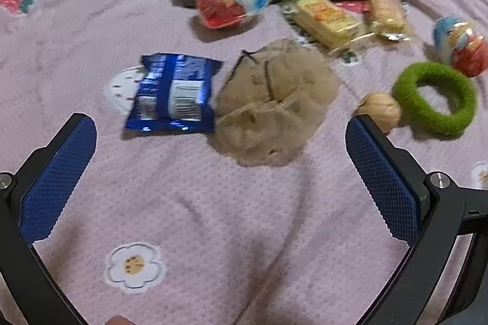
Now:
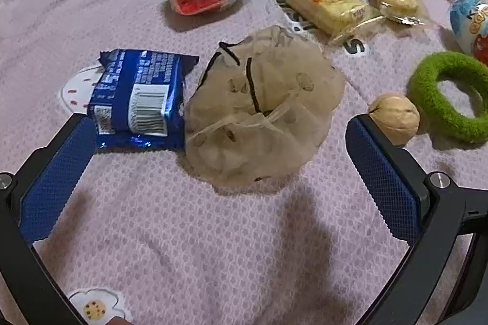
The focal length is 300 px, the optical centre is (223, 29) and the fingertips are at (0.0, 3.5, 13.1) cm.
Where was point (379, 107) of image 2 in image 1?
[367, 102]
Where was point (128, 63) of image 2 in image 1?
[168, 64]
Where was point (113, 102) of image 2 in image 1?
[157, 93]
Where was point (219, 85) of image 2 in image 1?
[243, 79]
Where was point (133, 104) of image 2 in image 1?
[173, 95]
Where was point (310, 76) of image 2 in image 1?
[313, 74]
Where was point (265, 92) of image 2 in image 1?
[278, 86]
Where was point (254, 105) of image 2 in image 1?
[269, 95]
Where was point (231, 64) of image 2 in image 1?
[252, 65]
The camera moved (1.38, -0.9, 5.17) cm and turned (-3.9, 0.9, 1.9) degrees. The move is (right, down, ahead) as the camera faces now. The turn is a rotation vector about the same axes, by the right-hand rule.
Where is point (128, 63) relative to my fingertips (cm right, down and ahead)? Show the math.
Same point in image 1: (168, 64)
Lens distortion: too large to triangulate
Depth by eye ≈ 18.4 cm
Right of the camera ≈ -6.1 cm
Down from the camera ≈ 2.2 cm
Offset = (right, down, depth) - fingertips = (-6.1, 2.2, 18.4) - (0.0, 3.5, 13.1) = (-6.1, -1.3, 5.3) cm
Between the fingers? no
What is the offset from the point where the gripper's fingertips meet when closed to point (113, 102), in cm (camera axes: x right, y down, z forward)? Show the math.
Same point in image 1: (157, 93)
Lens distortion: too large to triangulate
Depth by eye ≈ 16.5 cm
Right of the camera ≈ -6.5 cm
Down from the camera ≈ 4.3 cm
Offset = (right, down, depth) - fingertips = (-6.5, 4.3, 16.5) - (0.0, 3.5, 13.1) = (-6.5, 0.8, 3.4) cm
Between the fingers? no
